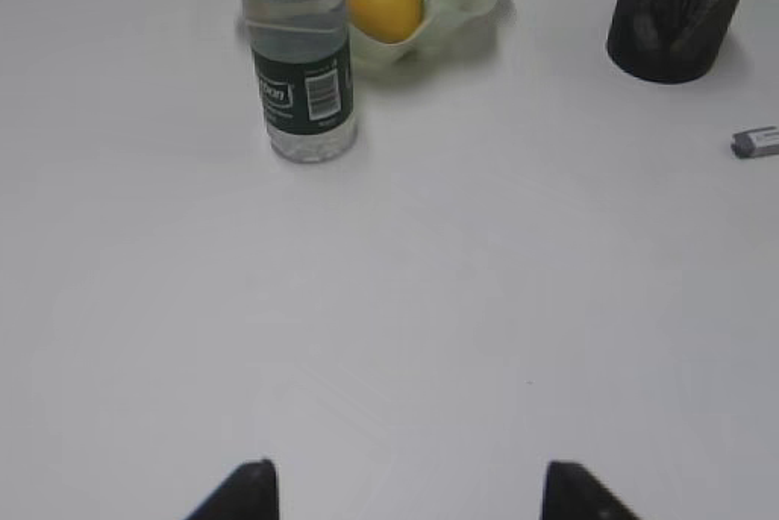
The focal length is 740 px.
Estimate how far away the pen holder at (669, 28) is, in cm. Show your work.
Physical span ≈ 7.6 cm
Edges: (610, 31), (726, 31)
Span in the image = 726 - 610 = 116 px
Depth = focal length * physical span / span in the image = 740 * 7.6 / 116 = 48.5 cm
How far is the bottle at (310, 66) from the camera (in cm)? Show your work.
Physical span ≈ 5.2 cm
Edges: (257, 73), (349, 62)
Span in the image = sqrt((349 - 257)^2 + (73 - 62)^2) = 93 px
Depth = focal length * physical span / span in the image = 740 * 5.2 / 93 = 41.4 cm
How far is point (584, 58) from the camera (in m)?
0.542
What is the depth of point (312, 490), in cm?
33.9
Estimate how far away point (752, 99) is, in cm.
51.7
